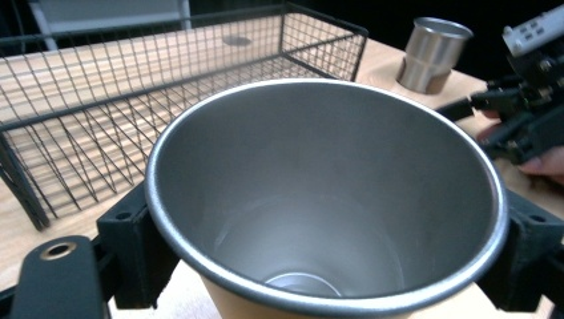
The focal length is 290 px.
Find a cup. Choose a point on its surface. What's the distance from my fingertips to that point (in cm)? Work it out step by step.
Where the fingertips would meet: pixel (308, 176), depth ≈ 11.2 cm
Cup: pixel (439, 36), depth ≈ 36.6 cm
Forward = object depth - fingertip depth = 36.6 - 11.2 = 25.4 cm
Right of the fingertips ≈ 19.3 cm
Down from the fingertips ≈ -16.4 cm
Straight-line distance = sqrt(forward^2 + right^2 + down^2) = sqrt(25.4^2 + 19.3^2 + (-16.4)^2) = 35.9 cm
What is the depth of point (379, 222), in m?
0.10
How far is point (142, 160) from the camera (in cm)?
25.4
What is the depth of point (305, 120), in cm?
9.8
